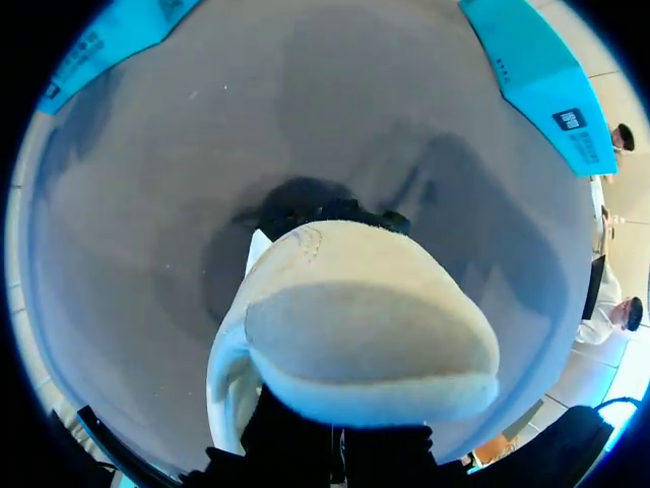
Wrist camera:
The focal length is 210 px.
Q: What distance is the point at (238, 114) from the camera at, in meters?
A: 0.111 m.
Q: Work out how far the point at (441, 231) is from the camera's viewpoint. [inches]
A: 5.9 in.
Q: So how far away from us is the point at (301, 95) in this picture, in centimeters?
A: 11.8 cm.
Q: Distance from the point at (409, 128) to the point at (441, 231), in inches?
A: 3.2 in.
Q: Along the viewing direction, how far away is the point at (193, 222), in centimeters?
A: 11.3 cm.
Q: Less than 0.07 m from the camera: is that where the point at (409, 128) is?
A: Nope.
